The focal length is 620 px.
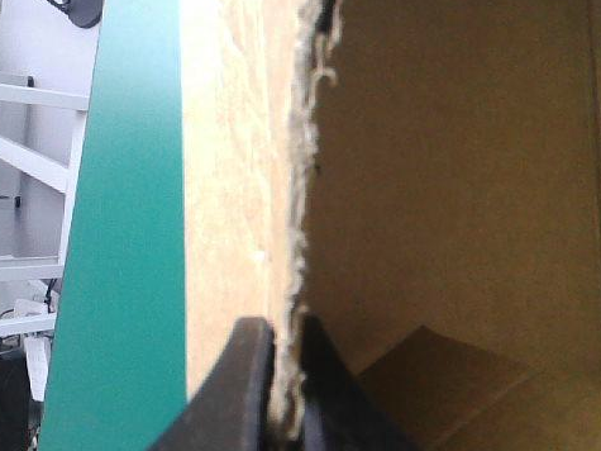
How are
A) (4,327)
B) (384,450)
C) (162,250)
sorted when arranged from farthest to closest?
(4,327) → (162,250) → (384,450)

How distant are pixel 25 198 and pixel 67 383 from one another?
205.3cm

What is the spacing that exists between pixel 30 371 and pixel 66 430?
1.83m

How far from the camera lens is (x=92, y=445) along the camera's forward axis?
595mm

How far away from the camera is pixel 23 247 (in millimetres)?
2512

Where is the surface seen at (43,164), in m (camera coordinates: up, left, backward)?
(0.213, 0.887, -2.136)

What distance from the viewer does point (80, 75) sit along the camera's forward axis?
7.318ft

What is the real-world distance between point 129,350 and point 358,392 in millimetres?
483

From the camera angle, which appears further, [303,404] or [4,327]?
[4,327]

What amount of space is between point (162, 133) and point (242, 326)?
0.41 meters

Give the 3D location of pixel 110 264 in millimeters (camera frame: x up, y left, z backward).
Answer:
(-35, 171, -562)

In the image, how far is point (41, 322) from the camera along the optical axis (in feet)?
7.13

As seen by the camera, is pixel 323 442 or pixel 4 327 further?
pixel 4 327

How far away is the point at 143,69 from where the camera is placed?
0.51 m

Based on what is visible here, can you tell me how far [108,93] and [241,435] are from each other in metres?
0.53

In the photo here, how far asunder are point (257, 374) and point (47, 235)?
2434 mm

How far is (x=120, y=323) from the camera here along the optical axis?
55.0 centimetres

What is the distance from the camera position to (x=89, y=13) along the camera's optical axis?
7.003 feet

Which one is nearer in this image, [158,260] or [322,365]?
[322,365]

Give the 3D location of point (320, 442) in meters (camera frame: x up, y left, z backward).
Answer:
(-0.026, -0.002, -0.077)

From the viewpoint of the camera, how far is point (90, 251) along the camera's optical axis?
59.1 cm

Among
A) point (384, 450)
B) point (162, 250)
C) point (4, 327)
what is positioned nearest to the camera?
point (384, 450)

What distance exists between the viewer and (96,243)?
1.911 ft
